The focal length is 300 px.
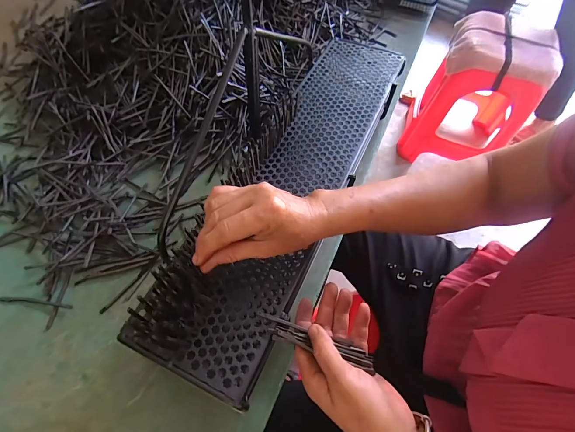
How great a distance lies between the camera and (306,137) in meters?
0.44

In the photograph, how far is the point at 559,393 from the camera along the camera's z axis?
20.0 cm

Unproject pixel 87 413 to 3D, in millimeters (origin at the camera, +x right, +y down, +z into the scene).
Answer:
(-216, 213, 325)

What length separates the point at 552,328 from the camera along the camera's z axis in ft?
0.70

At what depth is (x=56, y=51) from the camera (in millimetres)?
567

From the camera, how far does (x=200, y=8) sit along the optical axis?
0.56m

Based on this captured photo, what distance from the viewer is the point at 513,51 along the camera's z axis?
0.99 m

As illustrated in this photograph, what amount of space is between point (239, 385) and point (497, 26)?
1.34 metres

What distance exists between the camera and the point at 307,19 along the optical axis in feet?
2.22

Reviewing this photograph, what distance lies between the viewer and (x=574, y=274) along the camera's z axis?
0.21 metres

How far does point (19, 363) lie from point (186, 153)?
1.162 ft

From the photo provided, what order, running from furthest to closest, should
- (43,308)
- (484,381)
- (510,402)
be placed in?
(43,308) > (484,381) > (510,402)

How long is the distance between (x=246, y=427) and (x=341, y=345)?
0.15 m

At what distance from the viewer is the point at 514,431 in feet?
0.72

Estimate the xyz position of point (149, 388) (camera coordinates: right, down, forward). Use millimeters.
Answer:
(-157, 196, 341)

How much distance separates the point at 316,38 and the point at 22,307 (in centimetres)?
72.3

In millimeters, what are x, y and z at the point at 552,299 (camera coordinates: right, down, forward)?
(196, 62, 222)

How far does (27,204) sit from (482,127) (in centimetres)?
174.2

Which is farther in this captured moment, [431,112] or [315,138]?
[431,112]

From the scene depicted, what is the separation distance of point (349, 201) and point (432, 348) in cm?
21.4

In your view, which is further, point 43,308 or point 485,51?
point 485,51

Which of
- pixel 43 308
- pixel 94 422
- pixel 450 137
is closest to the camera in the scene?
pixel 94 422

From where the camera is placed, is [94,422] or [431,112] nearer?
[94,422]
